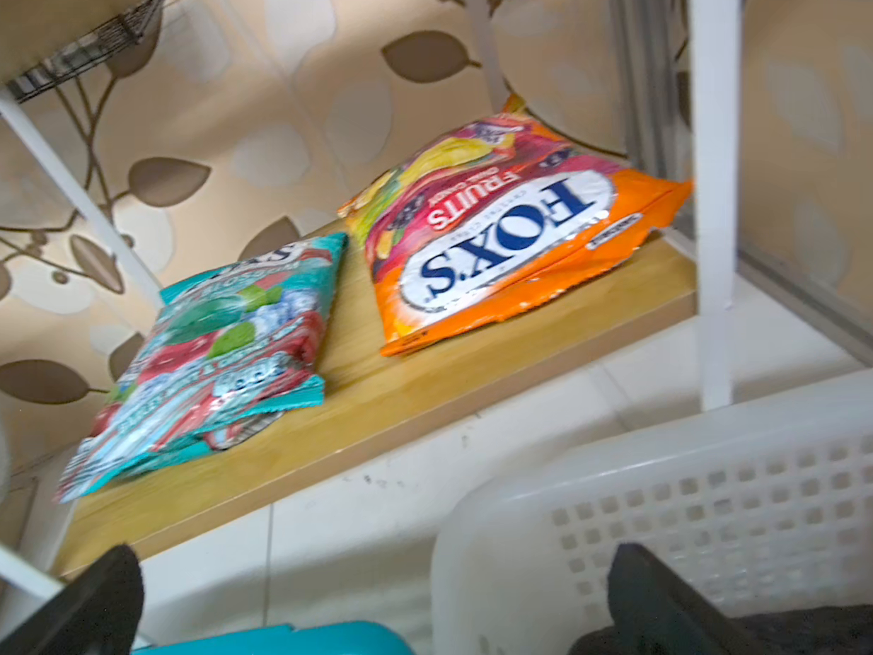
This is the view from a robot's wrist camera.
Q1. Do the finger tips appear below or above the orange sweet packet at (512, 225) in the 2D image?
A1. below

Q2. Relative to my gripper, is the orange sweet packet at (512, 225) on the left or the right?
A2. right

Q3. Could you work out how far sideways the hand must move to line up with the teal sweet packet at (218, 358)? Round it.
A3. 3 in to the left

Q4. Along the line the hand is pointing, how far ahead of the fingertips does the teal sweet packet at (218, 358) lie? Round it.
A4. around 5 in

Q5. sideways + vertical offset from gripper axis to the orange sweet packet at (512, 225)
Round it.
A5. 2 in to the right; 1 in up

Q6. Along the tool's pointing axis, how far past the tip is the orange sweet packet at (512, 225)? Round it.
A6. around 5 in

